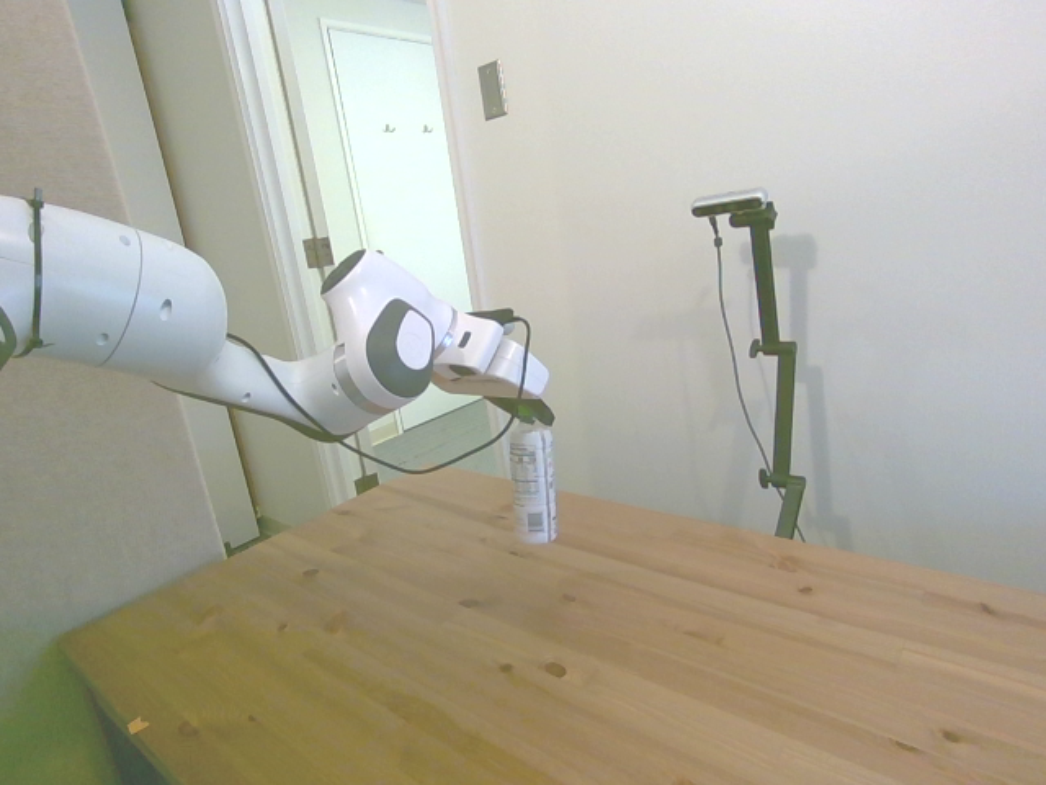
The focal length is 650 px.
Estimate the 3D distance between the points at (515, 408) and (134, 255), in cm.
51.8
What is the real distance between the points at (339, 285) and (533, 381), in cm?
24.1
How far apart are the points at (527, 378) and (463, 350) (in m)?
0.080
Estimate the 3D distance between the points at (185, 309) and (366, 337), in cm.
18.7
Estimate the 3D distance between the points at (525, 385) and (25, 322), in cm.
46.6
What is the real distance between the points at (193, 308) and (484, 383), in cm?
37.6
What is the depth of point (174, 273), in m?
0.479
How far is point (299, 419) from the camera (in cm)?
68.9
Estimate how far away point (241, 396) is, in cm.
62.9
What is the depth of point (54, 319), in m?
0.428
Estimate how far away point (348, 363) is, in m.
0.649
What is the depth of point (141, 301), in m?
0.460
